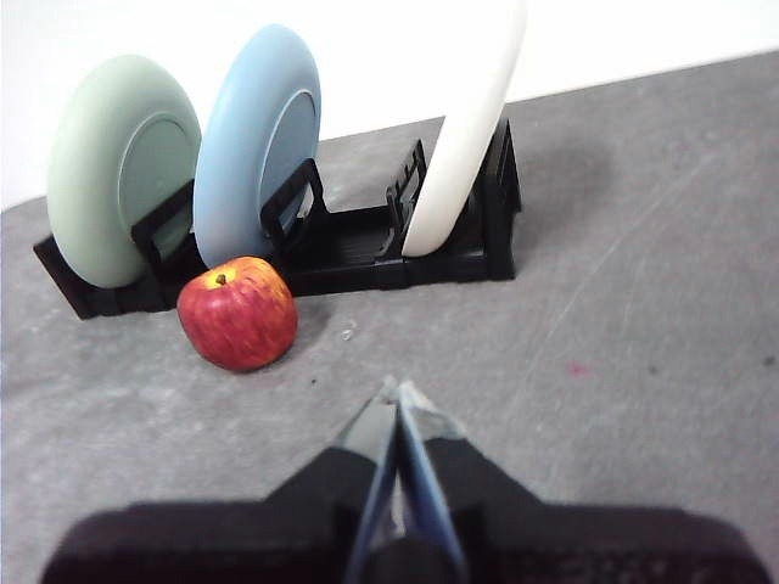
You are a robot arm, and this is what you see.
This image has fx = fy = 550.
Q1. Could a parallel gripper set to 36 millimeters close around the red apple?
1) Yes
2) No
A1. 2

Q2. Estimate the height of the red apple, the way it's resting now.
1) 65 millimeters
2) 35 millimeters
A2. 1

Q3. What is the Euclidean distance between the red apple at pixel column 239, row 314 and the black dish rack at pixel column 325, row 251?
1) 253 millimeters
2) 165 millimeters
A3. 2

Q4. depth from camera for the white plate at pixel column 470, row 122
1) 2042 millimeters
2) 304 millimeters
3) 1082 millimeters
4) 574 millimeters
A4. 2

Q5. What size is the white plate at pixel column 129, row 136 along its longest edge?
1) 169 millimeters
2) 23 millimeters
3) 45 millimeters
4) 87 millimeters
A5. 1

